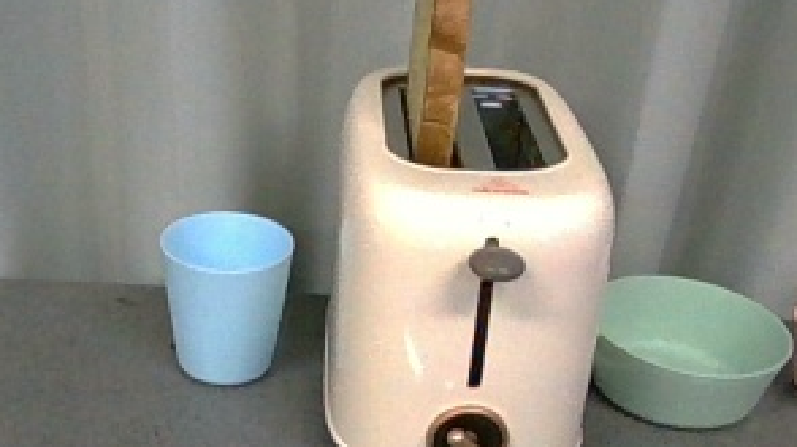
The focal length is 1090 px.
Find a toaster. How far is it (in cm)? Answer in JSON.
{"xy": [473, 264], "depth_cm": 47.4}
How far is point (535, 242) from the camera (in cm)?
48.5
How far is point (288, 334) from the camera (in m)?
0.718
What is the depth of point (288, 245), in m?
0.649
